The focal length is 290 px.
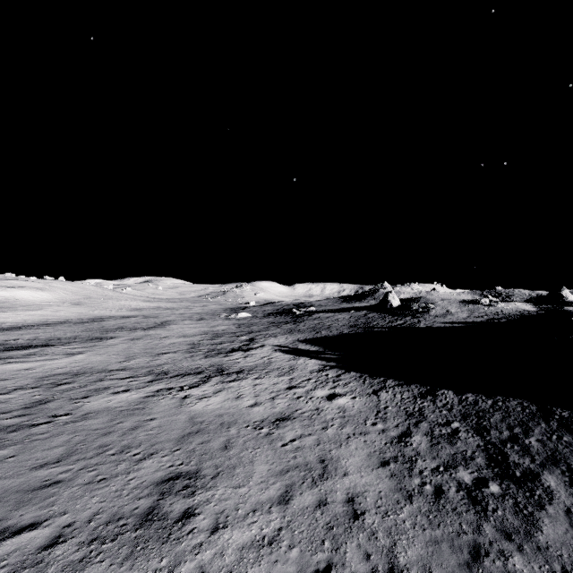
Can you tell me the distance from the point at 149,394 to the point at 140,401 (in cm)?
119

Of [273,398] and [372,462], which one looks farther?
[273,398]

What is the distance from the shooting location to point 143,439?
1268 centimetres

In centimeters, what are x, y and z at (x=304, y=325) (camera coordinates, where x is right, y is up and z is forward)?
(321, -681, 5009)

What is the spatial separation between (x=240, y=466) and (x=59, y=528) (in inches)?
214

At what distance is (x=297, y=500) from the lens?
921 cm

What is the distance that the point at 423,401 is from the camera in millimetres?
17125

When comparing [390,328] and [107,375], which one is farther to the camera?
[390,328]

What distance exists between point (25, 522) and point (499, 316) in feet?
170

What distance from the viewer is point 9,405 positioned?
15.7 m

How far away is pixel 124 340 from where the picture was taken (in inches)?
1410

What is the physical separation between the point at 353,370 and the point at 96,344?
29.0m

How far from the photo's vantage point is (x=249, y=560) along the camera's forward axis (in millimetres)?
7141

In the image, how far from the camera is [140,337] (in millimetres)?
38125

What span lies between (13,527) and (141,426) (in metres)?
5.98

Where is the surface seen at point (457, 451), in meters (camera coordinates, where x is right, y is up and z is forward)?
(7.20, -6.94, 12.04)

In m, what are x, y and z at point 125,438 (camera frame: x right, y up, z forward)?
(-7.13, -6.73, 12.70)

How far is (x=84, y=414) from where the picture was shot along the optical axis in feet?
48.8

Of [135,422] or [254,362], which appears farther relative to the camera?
[254,362]

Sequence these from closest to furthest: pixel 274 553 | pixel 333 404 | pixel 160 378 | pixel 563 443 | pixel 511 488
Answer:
pixel 274 553 < pixel 511 488 < pixel 563 443 < pixel 333 404 < pixel 160 378

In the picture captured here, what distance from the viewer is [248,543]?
25.0ft

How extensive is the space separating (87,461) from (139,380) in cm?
1032

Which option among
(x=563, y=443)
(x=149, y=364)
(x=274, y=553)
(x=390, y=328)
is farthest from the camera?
(x=390, y=328)
